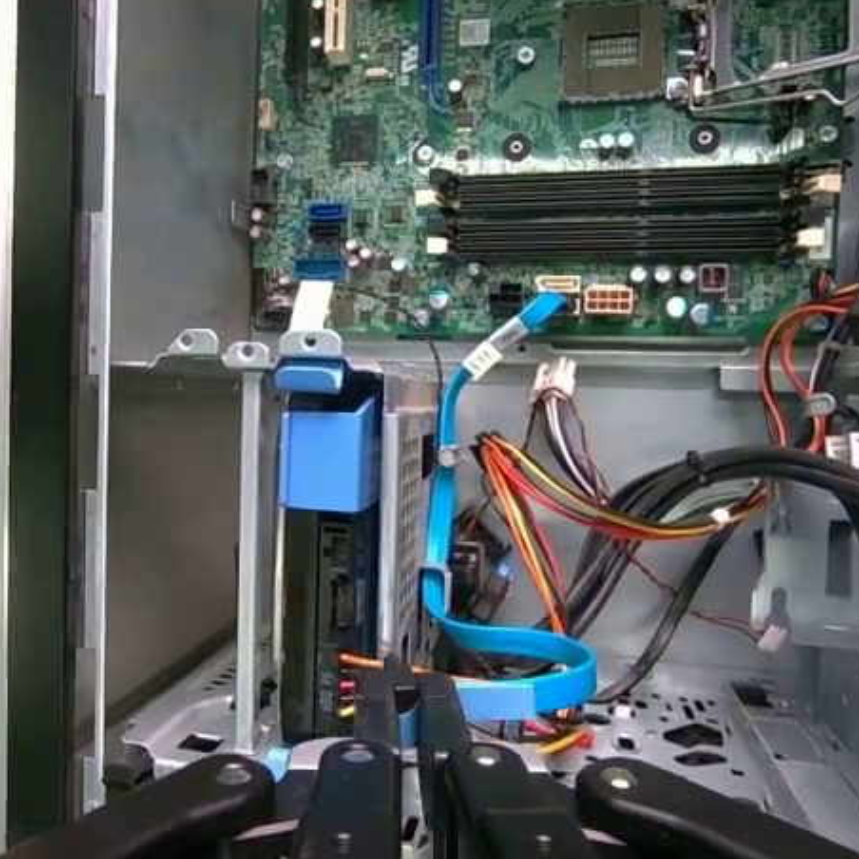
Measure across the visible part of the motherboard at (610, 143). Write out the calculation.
True size ~ 24.5 cm
Edges: (257, 137), (842, 148)
Apparent size = sqrt((842 - 257)**2 + (148 - 137)**2) = 585 px
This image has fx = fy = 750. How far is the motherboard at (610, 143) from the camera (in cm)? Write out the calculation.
Depth = focal length * true size / apparent size = 750 * 24.5 / 585 = 31.4 cm
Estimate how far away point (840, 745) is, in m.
0.27
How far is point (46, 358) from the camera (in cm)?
20.4
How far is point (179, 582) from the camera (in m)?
0.29
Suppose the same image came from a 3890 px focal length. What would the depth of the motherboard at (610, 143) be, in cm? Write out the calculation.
Depth = focal length * true size / apparent size = 3890 * 24.5 / 585 = 162.9 cm
